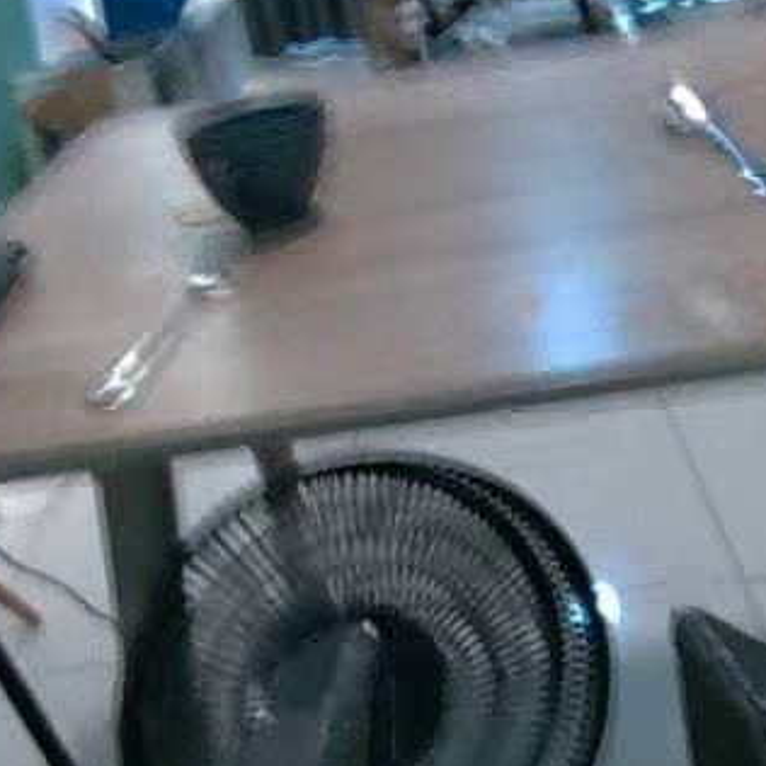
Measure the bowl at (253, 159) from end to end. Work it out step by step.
True span ~ 8.0 cm
Edge pixels: (253, 98), (253, 233)
Span in pixels = 233 - 98 = 135 px
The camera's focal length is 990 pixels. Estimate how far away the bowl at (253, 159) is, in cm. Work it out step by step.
Depth = focal length * true span / span in pixels = 990 * 8.0 / 135 = 58.7 cm
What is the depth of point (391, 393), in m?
0.408
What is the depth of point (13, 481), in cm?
42.3
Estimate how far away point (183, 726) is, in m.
0.579
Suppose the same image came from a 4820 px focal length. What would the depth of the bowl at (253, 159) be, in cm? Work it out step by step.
Depth = focal length * true span / span in pixels = 4820 * 8.0 / 135 = 285.6 cm
